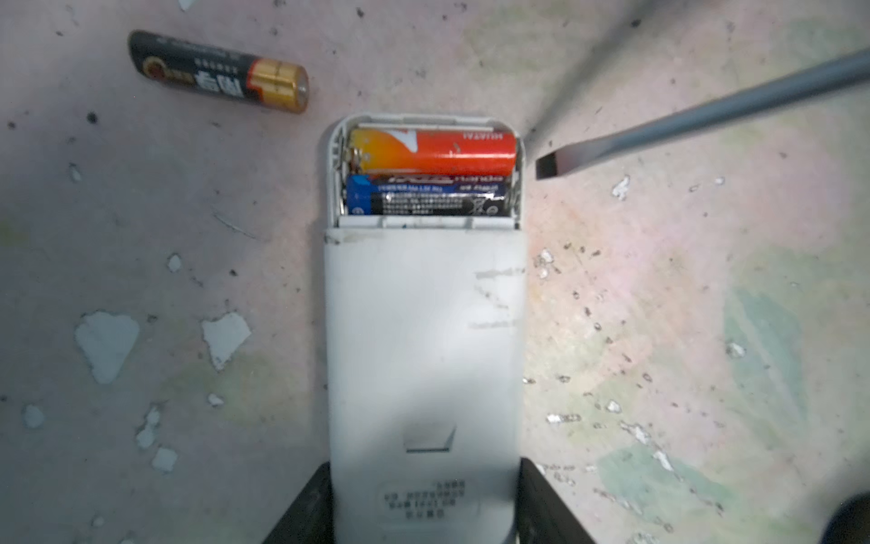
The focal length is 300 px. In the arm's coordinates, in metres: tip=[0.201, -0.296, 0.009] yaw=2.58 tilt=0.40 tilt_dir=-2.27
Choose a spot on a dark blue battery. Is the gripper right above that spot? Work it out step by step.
Dark blue battery: pixel (379, 195)
Spot straight below the gripper: (420, 474)
Gap right in the picture ≈ -0.011 m
Gap up in the picture ≈ 0.076 m
Picture right, in the arm's axes = (cos(yaw), sin(yaw)) = (cos(2.58), sin(2.58)) = (-0.846, 0.533)
Picture up, in the arm's axes = (-sin(yaw), cos(yaw)) = (-0.533, -0.846)
Move = gap right × picture right + gap up × picture up = -0.011 × (-0.846, 0.533) + 0.076 × (-0.533, -0.846) = (-0.031, -0.070) m
Goal = tip + move = (0.201, -0.296) + (-0.031, -0.070) = (0.170, -0.366) m
Length of the move = √((-0.031)² + (-0.070)²) = 0.077 m
Lined up (within 0.02 m)? 0.077 ≥ 0.02, so no
